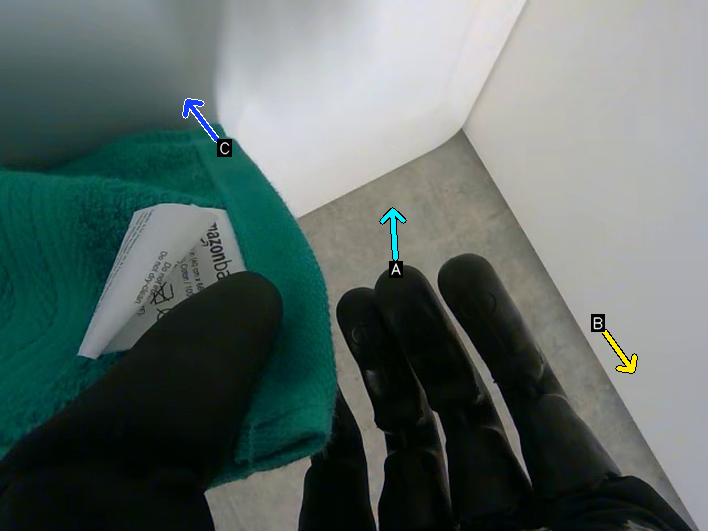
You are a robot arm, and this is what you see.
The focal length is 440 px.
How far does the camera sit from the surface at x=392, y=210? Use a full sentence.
The range from the camera to the surface at x=392, y=210 is 0.667m.

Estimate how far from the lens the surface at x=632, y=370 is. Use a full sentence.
Seen from the camera, the surface at x=632, y=370 lies at a depth of 0.552m.

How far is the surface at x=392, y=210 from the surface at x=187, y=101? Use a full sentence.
The direct distance between the surface at x=392, y=210 and the surface at x=187, y=101 works out to 0.412m.

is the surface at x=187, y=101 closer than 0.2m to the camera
no

